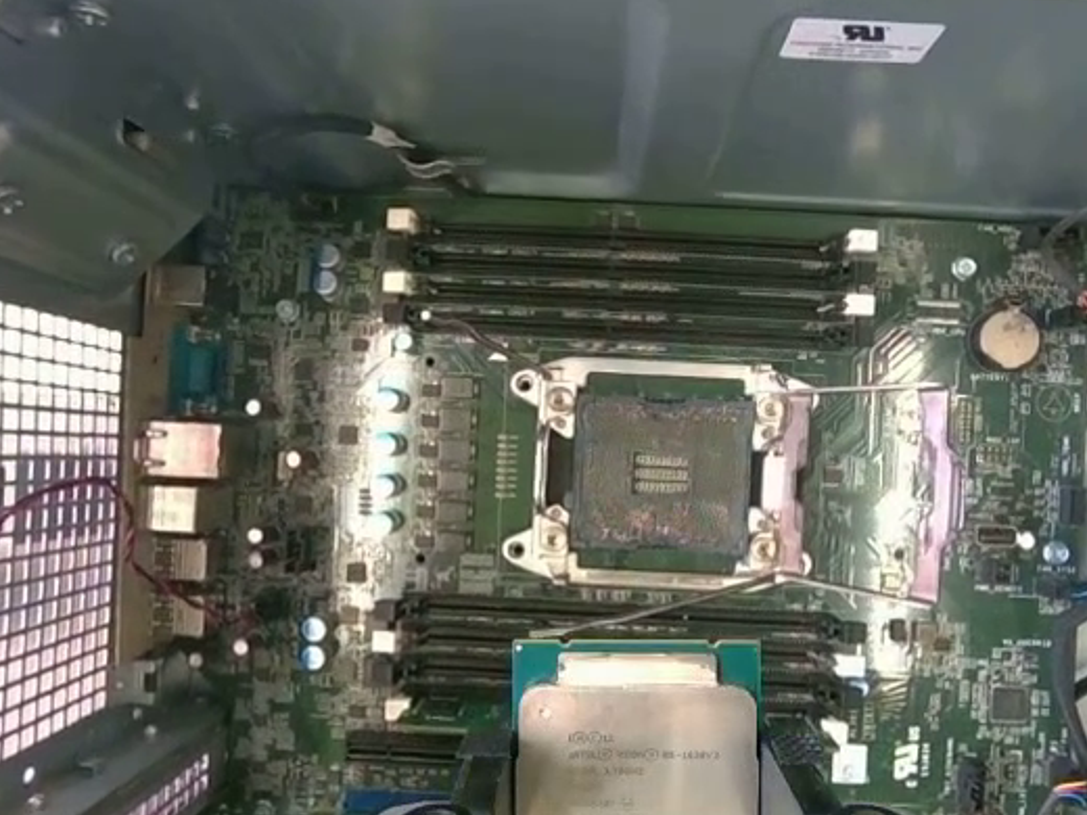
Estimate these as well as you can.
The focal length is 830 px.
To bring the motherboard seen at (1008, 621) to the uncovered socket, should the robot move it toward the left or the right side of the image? left
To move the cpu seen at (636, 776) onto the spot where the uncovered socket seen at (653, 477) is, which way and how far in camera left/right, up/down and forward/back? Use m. 0.013 m right / 0.046 m up / 0.134 m forward
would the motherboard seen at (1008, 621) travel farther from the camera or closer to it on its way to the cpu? closer
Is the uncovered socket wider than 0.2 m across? no
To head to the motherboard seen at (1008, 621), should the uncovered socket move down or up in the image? down
